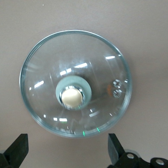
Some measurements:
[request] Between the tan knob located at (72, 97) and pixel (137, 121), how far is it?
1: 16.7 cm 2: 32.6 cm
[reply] 1
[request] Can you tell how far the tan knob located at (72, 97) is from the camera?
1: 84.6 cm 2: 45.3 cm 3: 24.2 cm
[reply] 3
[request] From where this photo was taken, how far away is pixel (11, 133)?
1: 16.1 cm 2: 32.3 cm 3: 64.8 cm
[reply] 2
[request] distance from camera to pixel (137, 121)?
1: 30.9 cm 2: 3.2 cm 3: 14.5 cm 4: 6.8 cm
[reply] 1
